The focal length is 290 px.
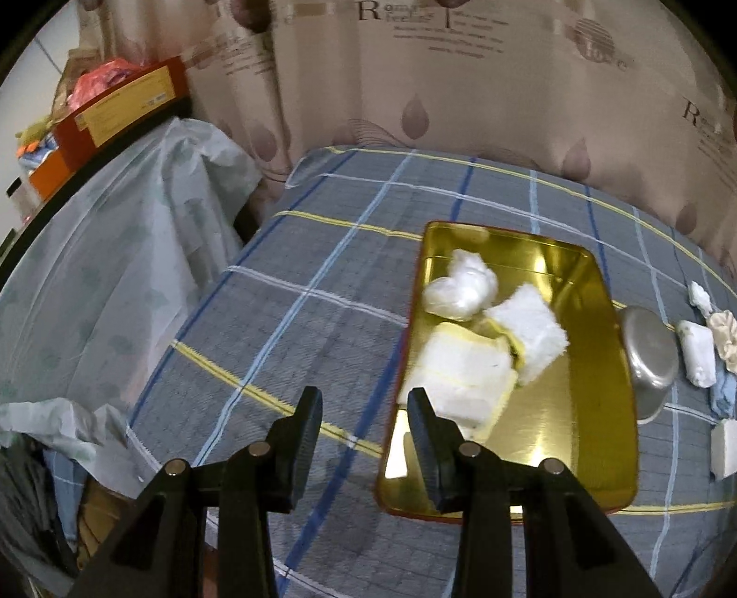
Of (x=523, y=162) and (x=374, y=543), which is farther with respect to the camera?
(x=523, y=162)

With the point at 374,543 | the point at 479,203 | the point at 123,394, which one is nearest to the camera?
the point at 374,543

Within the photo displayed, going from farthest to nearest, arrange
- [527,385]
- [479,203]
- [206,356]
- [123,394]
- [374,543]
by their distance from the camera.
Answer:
1. [123,394]
2. [479,203]
3. [206,356]
4. [527,385]
5. [374,543]

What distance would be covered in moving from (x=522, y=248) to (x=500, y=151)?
0.270m

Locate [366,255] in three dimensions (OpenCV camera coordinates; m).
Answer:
(-0.002, -0.046, 0.303)

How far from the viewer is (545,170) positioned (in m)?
0.390

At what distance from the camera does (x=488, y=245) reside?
0.259 metres

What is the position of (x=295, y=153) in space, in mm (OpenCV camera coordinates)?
(-134, -273, 471)

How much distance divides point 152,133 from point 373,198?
1.860 feet

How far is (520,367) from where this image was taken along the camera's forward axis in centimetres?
17.8

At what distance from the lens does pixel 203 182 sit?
0.591m

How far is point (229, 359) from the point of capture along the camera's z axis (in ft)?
0.768

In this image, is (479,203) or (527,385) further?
(479,203)

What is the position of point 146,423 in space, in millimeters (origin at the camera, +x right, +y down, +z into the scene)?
(-212, 115, 193)

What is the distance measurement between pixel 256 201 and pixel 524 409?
0.803m

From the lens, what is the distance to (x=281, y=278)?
0.958 ft

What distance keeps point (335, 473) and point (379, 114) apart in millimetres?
541

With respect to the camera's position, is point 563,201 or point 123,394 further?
point 123,394

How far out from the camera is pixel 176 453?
0.576 feet

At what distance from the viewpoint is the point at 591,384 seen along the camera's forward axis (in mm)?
180

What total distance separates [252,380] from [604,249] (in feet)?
1.463

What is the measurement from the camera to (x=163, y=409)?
20.2 centimetres

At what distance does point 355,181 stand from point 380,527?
1.387 feet
